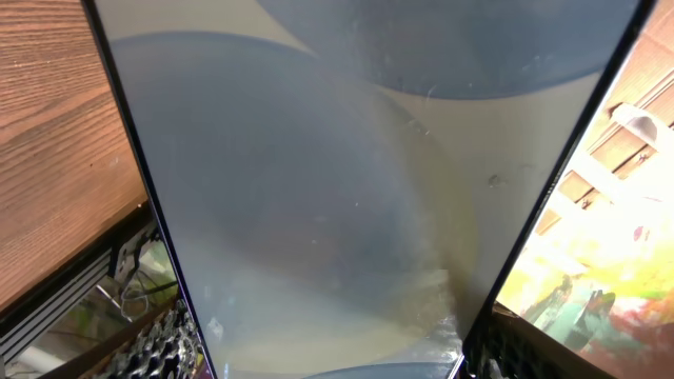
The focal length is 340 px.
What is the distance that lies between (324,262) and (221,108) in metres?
0.04

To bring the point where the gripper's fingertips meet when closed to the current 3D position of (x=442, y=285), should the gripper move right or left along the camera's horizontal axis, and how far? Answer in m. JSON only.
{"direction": "right", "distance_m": 0.026}

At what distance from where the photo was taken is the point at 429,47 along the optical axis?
5.4 centimetres

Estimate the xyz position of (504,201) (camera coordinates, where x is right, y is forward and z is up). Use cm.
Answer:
(3.3, 6.8, -0.2)

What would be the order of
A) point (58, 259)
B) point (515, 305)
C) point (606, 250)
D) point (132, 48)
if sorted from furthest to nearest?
1. point (515, 305)
2. point (606, 250)
3. point (58, 259)
4. point (132, 48)

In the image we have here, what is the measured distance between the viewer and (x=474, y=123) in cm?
6.1

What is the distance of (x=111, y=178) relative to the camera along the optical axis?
0.35m

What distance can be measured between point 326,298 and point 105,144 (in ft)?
1.03

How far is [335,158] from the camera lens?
66 millimetres

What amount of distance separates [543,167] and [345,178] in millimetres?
38

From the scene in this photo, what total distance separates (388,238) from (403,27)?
4.2 cm

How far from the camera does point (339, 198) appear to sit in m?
0.07

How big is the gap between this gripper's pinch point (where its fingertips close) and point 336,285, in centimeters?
1.5

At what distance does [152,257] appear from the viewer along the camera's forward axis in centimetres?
46.0

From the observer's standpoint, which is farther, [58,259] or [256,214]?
[58,259]

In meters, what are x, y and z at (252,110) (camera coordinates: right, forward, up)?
(-0.015, 0.061, 0.014)

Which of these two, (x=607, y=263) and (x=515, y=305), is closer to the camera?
(x=607, y=263)

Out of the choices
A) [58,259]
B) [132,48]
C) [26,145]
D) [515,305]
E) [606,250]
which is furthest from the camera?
[515,305]

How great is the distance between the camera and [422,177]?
0.07m

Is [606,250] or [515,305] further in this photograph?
[515,305]

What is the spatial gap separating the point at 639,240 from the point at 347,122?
1.26 m

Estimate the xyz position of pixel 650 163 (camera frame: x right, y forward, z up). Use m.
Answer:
(0.783, 0.850, 0.067)

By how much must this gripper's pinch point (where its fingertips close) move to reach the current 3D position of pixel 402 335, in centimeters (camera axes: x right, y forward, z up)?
(1.8, -0.4, -0.5)

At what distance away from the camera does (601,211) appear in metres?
0.94

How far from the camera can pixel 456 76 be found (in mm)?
56

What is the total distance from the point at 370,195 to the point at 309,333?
0.152ft

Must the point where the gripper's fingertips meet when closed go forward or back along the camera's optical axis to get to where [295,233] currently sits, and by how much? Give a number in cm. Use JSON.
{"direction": "back", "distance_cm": 2.0}
